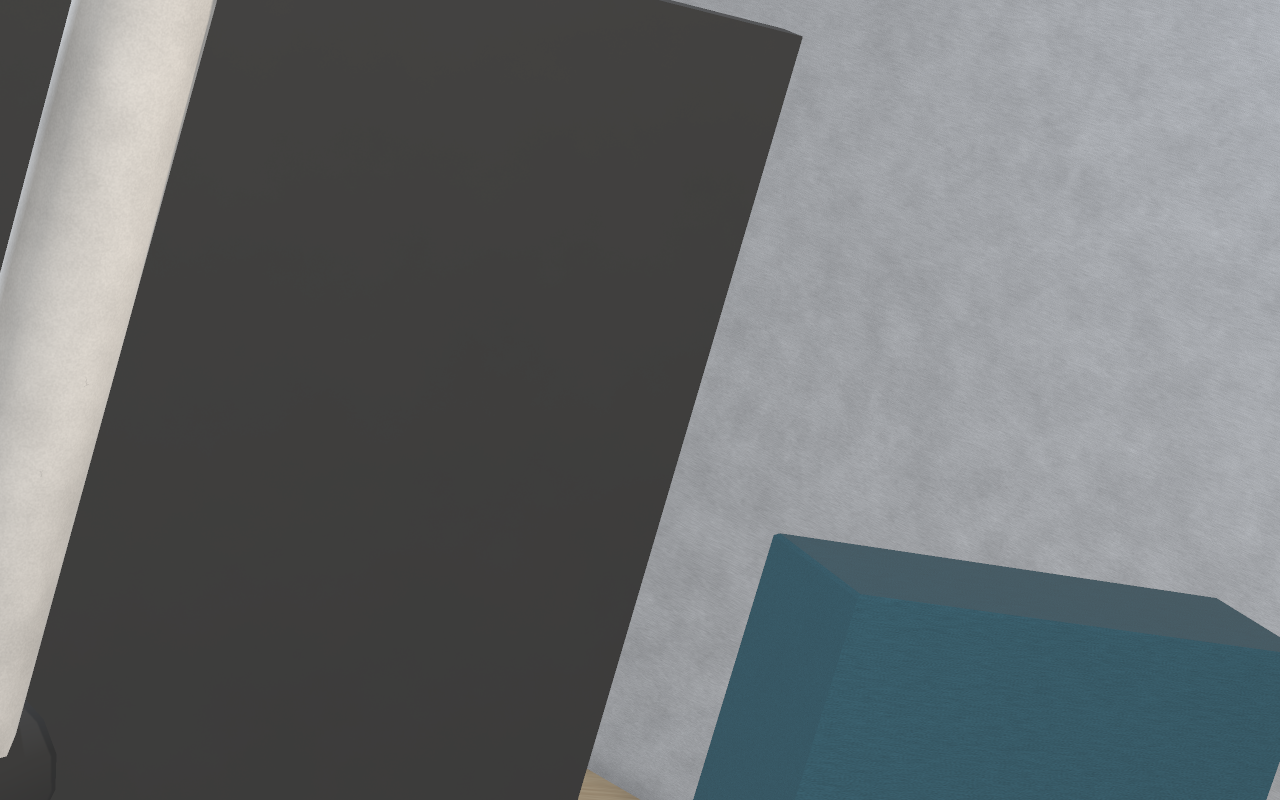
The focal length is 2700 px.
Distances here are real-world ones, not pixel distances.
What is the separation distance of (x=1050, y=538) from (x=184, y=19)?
2.615m

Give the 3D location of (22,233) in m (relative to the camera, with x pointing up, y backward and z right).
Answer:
(0.050, -0.810, -0.185)

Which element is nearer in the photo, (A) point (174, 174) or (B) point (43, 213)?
(B) point (43, 213)

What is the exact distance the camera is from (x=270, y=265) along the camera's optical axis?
122.5cm

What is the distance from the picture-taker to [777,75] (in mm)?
1305

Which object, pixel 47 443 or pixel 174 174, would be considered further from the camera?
pixel 174 174

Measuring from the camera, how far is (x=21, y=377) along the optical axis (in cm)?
81.3

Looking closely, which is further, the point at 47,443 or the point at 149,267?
the point at 149,267

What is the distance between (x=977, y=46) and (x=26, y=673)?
2.665 metres

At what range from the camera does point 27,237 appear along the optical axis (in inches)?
31.83

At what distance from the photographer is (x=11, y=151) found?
1159 millimetres

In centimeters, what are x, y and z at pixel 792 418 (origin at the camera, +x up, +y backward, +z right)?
(-2.4, -355.7, 20.1)

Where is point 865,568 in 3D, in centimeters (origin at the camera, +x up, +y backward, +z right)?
(-16.7, -268.7, 22.4)

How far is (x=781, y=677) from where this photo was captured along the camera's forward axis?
267.8 centimetres

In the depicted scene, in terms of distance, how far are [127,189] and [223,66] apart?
0.393 m

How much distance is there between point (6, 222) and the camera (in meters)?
1.168

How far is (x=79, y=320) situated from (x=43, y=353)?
1.5 cm

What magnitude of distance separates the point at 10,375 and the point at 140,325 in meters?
0.396

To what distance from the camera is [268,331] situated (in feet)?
4.051

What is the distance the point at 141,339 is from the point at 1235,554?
2.169 m

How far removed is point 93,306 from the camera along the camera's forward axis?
2.663 feet
